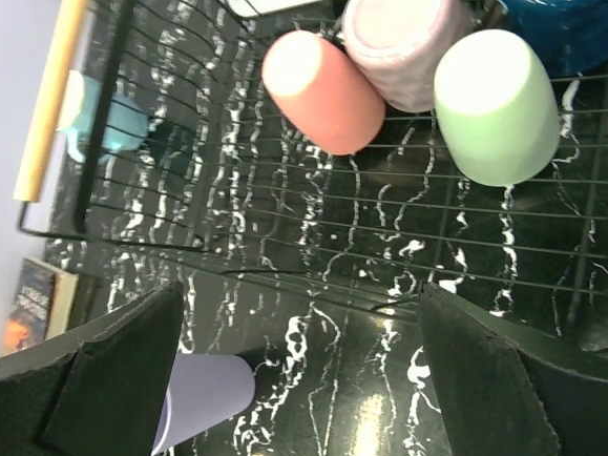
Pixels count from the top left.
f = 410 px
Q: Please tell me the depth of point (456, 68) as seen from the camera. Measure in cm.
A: approx. 22.3 centimeters
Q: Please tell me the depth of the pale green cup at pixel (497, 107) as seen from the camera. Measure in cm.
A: approx. 22.2 centimeters
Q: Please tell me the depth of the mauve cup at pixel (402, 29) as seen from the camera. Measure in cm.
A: approx. 29.0 centimeters
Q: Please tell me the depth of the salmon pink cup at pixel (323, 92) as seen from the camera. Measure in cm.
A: approx. 31.3 centimeters
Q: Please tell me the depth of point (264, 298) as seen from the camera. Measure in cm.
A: approx. 44.6 centimeters
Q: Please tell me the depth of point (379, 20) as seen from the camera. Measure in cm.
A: approx. 30.1 centimeters
